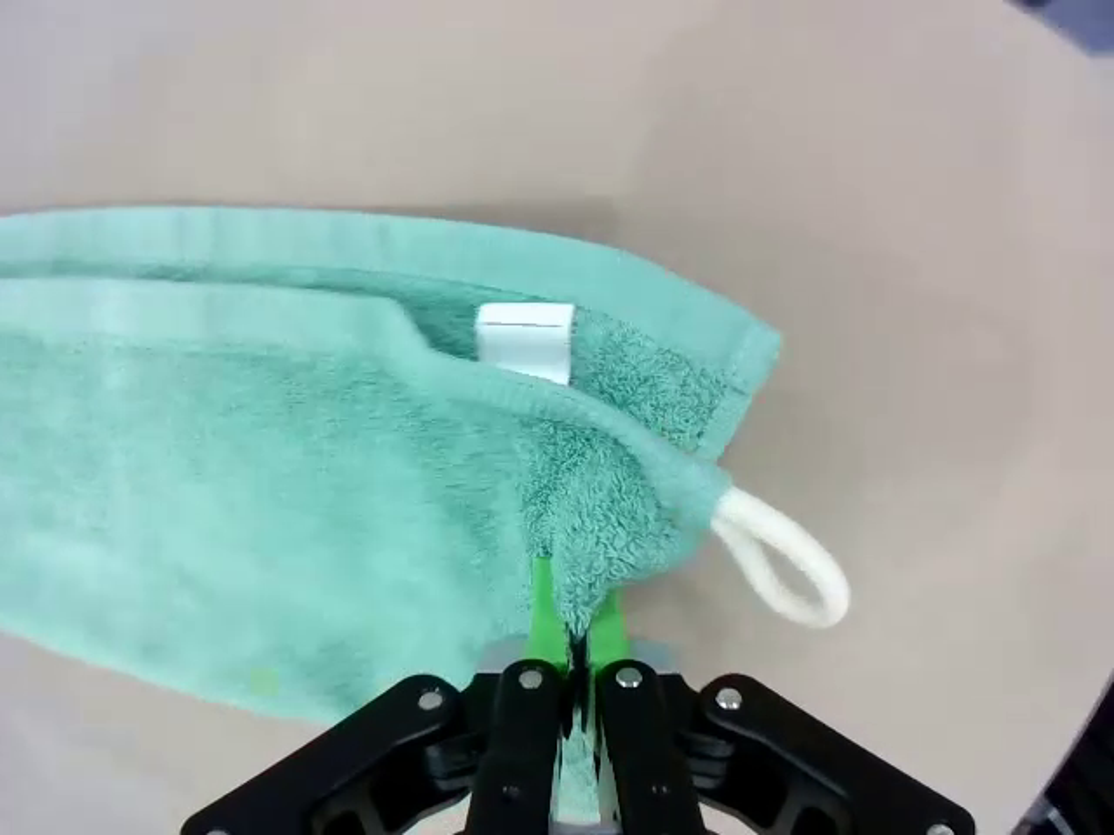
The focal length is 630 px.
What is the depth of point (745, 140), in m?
0.180
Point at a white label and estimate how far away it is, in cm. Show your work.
Location: (523, 341)
Opposite edges: (476, 337), (570, 345)
Apparent span = √((570 - 476)² + (345 - 337)²) = 94 px
True span ≈ 2.4 cm
Distance = focal length × true span / apparent span = 630 × 2.4 / 94 = 16.1 cm
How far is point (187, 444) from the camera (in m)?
0.175
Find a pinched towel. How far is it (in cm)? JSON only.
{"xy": [260, 453], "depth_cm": 17.4}
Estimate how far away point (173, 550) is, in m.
0.186
